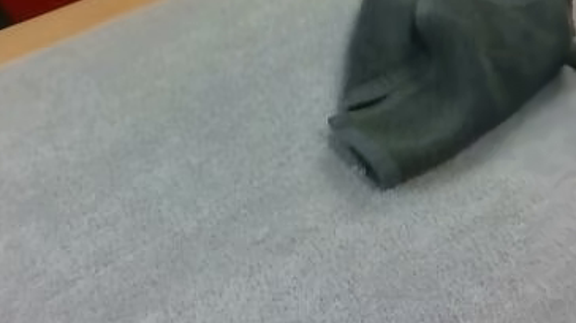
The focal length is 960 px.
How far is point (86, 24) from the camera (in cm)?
64.0
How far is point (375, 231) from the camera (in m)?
0.518
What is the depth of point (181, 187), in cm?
53.7
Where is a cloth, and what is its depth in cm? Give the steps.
Location: (451, 53)
Opposite edges: (346, 73), (548, 81)
Apparent size = sqrt((548 - 346)^2 + (81 - 73)^2) = 202 px
Actual size: about 12.7 cm
Depth = focal length * actual size / apparent size = 960 * 12.7 / 202 = 60.4 cm
